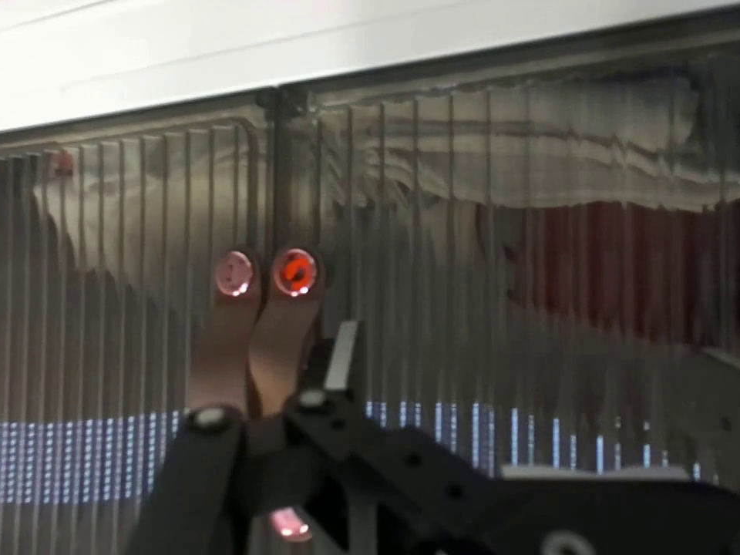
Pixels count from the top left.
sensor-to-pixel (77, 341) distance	258 mm
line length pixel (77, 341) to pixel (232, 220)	98 mm
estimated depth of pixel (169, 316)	236 mm
